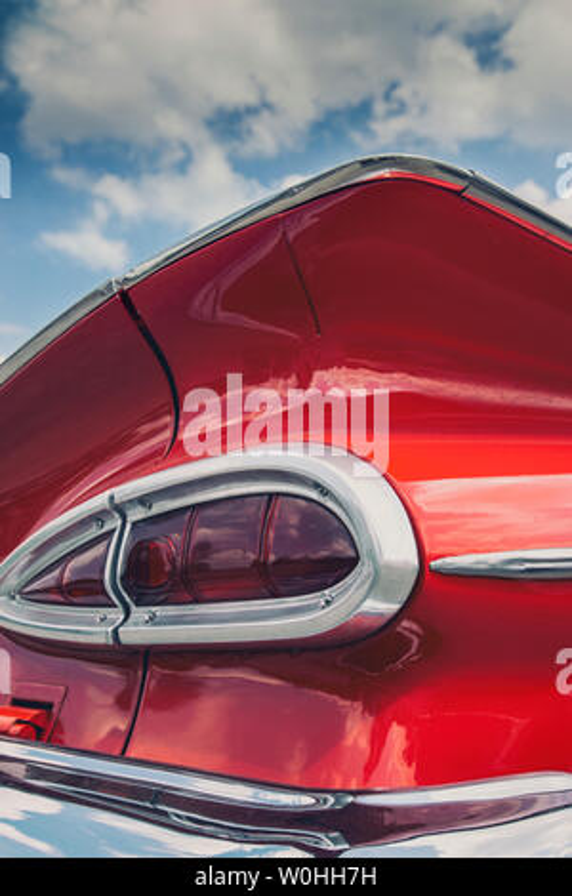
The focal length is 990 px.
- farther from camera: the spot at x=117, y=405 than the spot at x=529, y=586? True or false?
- true
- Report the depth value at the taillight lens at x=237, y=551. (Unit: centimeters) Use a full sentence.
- The distance between the lens and the taillight lens at x=237, y=551 is 108.8 centimeters.
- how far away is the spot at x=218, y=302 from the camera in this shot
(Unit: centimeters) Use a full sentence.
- From where the picture was taken, the spot at x=218, y=302 is about 120.1 centimeters away.
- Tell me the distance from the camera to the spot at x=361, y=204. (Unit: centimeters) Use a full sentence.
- The z-distance from the camera to the spot at x=361, y=204 is 112.5 centimeters.
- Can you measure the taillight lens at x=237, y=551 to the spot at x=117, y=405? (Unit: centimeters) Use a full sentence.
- A string stretched from the taillight lens at x=237, y=551 to the spot at x=117, y=405 would measure 29.7 centimeters.
